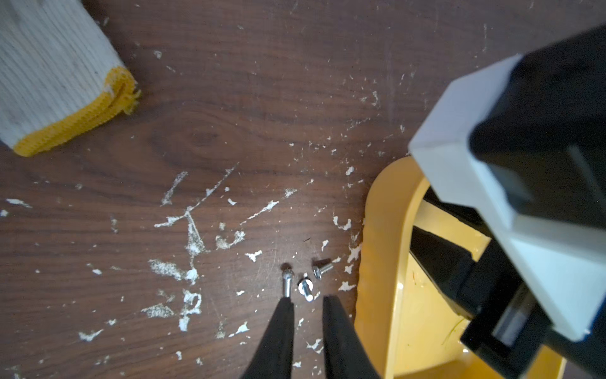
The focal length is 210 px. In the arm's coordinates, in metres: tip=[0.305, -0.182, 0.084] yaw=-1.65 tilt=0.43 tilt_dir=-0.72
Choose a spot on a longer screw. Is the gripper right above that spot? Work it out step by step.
Longer screw: at (287, 274)
Going straight down, the gripper lands at: (280, 244)
Gap right in the picture: about 0.005 m
Gap up in the picture: about -0.022 m
Picture right, in the arm's axes = (cos(yaw), sin(yaw)) = (cos(-1.65), sin(-1.65)) = (-0.079, -0.997)
Picture up, in the arm's axes = (-sin(yaw), cos(yaw)) = (0.997, -0.079)
Move = gap right * picture right + gap up * picture up = 0.005 * (-0.079, -0.997) + (-0.022) * (0.997, -0.079) = (-0.022, -0.003) m
New position = tip + move = (0.305, -0.182) + (-0.022, -0.003) = (0.283, -0.185) m
Length of the move = sqrt((-0.022)^2 + (-0.003)^2) = 0.022 m
Lined up (within 0.02 m)? 0.022 >= 0.02, so no
